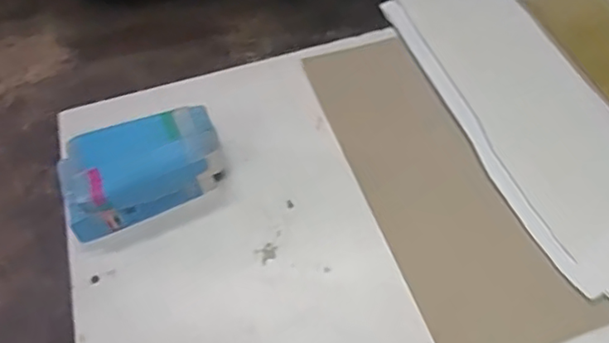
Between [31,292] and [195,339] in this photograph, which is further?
[31,292]

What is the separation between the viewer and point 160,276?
1.955ft

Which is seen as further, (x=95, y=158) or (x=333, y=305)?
(x=95, y=158)

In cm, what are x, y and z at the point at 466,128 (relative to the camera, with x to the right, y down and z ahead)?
(17.3, -4.7, 63.9)

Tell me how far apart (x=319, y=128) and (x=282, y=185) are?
0.09 metres

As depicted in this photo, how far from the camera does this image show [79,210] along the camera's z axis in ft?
1.96

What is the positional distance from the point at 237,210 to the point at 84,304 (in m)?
0.17

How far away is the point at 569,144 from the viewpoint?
639 mm

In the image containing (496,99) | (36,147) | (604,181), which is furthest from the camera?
(36,147)

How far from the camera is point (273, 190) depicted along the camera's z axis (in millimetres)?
640

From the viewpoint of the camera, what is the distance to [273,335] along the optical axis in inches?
21.62

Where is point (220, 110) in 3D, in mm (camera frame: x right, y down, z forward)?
(-99, -72, 715)

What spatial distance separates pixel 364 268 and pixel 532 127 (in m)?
0.26

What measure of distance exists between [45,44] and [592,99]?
162.8 cm

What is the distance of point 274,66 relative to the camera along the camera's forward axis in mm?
739

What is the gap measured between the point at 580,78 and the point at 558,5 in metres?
0.15

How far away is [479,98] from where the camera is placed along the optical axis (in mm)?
702

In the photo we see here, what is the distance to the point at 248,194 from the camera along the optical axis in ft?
2.11

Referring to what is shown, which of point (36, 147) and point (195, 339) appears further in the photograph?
point (36, 147)

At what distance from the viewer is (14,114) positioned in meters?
1.68

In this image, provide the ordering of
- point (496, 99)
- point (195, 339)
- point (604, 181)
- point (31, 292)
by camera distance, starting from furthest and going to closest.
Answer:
point (31, 292) → point (496, 99) → point (604, 181) → point (195, 339)

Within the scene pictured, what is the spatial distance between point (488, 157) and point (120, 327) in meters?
0.40

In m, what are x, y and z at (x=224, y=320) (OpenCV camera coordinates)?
(-0.075, 0.139, 0.561)
